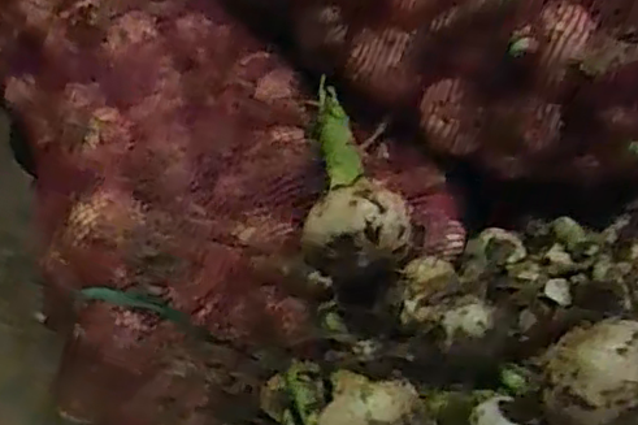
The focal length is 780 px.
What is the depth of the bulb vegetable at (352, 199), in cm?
51.9
